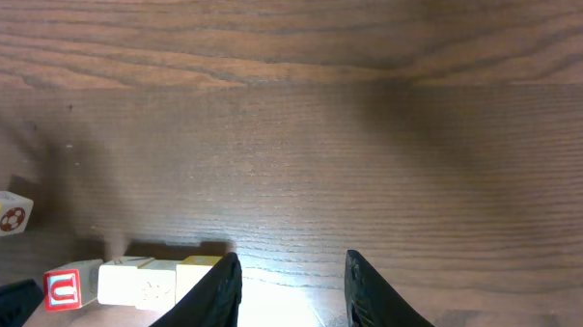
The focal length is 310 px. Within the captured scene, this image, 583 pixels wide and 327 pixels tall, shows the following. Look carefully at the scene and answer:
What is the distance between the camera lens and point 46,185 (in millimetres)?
274

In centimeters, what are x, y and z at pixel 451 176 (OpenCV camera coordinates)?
(12.8, 1.0, 25.3)

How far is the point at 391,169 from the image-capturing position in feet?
0.841

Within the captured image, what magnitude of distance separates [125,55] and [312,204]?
21.1 cm

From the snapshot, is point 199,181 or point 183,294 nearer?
point 183,294

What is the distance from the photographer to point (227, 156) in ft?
0.871

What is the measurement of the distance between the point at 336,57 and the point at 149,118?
0.170 metres

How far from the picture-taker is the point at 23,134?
0.913 feet

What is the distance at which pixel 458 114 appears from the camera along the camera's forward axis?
0.255 m

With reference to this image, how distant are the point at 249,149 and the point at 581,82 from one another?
0.272m

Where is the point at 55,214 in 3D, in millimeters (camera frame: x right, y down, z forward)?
(-210, 45, 273)

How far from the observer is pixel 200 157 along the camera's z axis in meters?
0.267

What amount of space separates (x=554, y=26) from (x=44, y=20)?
442mm

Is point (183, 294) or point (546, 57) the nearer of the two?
point (183, 294)

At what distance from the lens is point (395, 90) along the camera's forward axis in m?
0.260

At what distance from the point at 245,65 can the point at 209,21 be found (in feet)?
0.169

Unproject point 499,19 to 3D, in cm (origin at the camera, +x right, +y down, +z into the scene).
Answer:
(17.1, -11.8, 25.7)

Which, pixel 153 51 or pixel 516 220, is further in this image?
pixel 153 51

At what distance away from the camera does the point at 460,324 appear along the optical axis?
0.809 feet

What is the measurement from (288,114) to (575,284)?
26.0 cm

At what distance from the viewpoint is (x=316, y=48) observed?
266 millimetres
